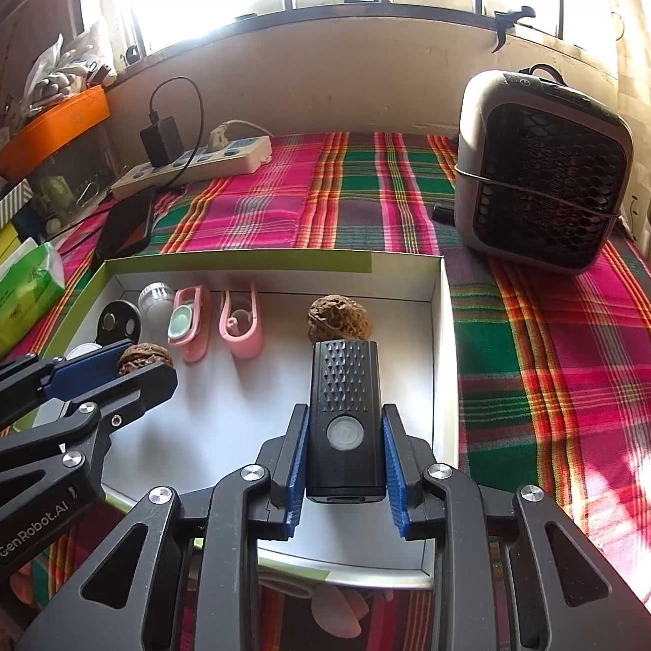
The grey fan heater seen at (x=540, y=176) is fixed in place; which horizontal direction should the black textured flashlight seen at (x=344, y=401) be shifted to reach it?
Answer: Right
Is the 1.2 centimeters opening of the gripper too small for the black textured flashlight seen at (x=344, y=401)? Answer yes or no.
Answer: Yes
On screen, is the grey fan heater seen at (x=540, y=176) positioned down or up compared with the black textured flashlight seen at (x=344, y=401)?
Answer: Up
